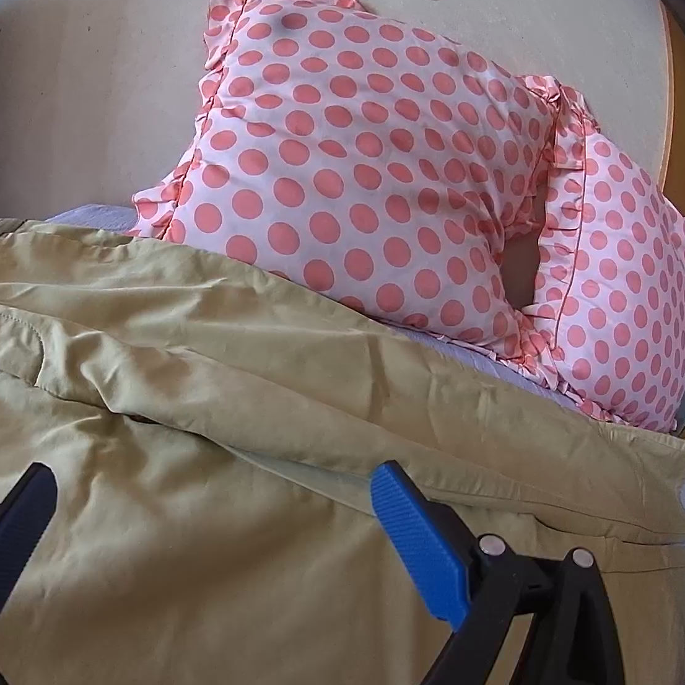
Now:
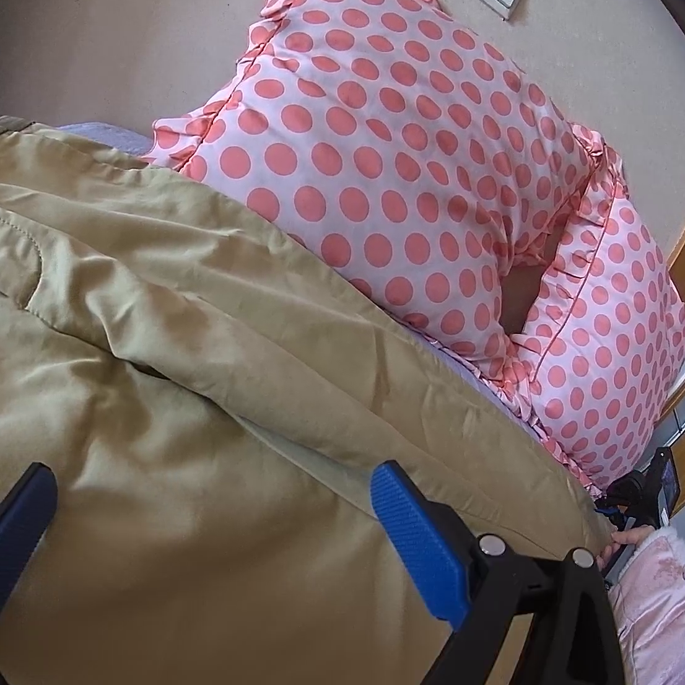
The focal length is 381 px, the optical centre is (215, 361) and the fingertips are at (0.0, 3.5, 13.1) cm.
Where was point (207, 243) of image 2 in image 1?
[191, 298]
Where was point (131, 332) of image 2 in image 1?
[119, 389]
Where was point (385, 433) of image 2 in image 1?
[366, 435]
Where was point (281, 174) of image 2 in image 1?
[251, 218]
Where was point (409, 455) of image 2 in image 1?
[397, 450]
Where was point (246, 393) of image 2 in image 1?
[221, 423]
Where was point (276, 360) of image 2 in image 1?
[251, 390]
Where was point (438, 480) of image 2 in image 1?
[435, 469]
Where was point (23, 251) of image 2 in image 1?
[26, 339]
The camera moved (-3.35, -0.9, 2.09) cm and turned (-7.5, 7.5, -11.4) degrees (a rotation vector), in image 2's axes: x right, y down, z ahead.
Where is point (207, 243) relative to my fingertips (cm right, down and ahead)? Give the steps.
Same point in image 1: (191, 298)
Lens distortion: small
Corrected for the turn = (191, 298) rotated by (7.5, -7.5, 11.4) degrees = (158, 235)
Parallax in x = 158 - 207 = -49 px
Pixels from centre = 158 - 215 = -57 px
Depth = (focal length × move right - pixels from centre × move ahead) / parallax = (381 × (-3.35) - (-57) × 2.09) / (-49) = (-1276.35 - (-119.13)) / (-49) = -1157.22 / (-49) = 23.6 cm
Right of the camera ≈ -0.6 cm
Down from the camera ≈ -7.6 cm
From the fingertips = (right, down, depth) - fingertips = (-0.6, -7.6, 23.6) - (0.0, 3.5, 13.1) = (-0.6, -11.1, 10.5) cm
If I closed now, would that point be between the fingertips? no
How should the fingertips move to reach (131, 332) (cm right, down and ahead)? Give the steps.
Same point in image 1: (119, 389)
Lens distortion: small
Corrected for the turn = (119, 389) rotated by (7.5, -7.5, 11.4) degrees = (65, 314)
Parallax in x = 65 - 131 = -66 px
Pixels from centre = 65 - 215 = -150 px
Depth = (focal length × move right - pixels from centre × move ahead) / parallax = (381 × (-3.35) - (-150) × 2.09) / (-66) = (-1276.35 - (-313.5)) / (-66) = -962.85 / (-66) = 14.6 cm
Right of the camera = (x - centre x) × depth / focal length = (131 - 215) × 14.6 / 381 = -3.2 cm
Down from the camera = (y - centre y) × depth / focal length = (332 - 361) × 14.6 / 381 = -1.1 cm
From the fingertips = (right, down, depth) - fingertips = (-3.2, -1.1, 14.6) - (0.0, 3.5, 13.1) = (-3.2, -4.6, 1.5) cm
If I closed now, would that point be between the fingertips? no
